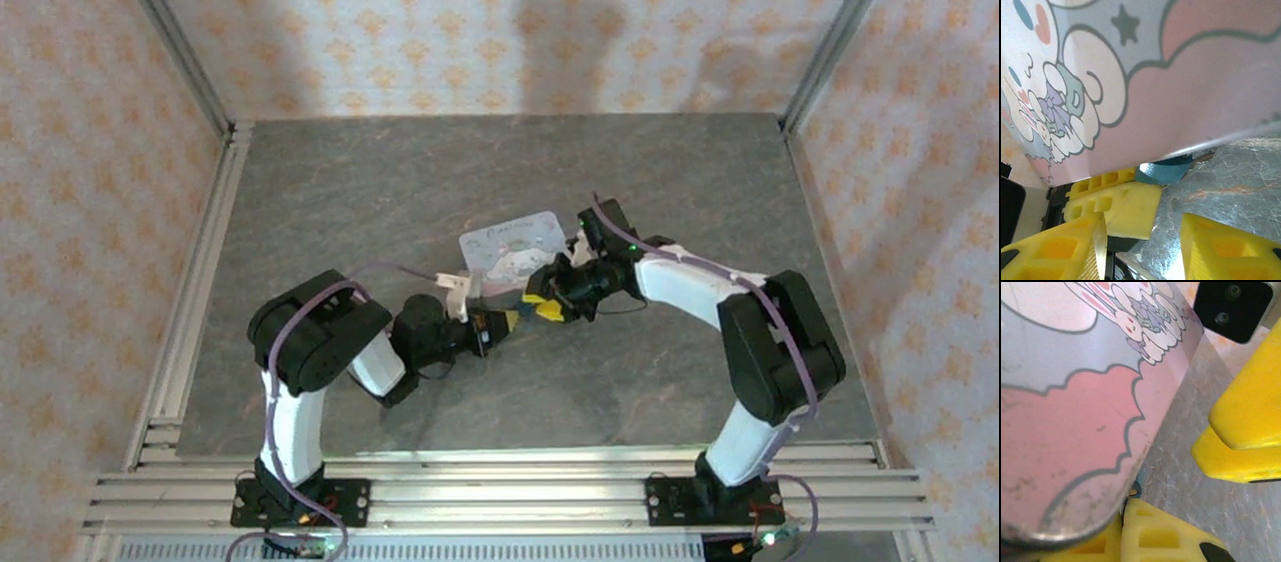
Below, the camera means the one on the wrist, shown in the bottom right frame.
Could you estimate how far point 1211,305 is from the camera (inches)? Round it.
6 inches
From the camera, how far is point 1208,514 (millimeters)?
212 millimeters
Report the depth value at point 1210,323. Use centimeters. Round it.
16 centimeters
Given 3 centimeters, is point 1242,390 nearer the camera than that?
no
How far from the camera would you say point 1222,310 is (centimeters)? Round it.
15 centimeters
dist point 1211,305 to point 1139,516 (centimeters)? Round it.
13 centimeters
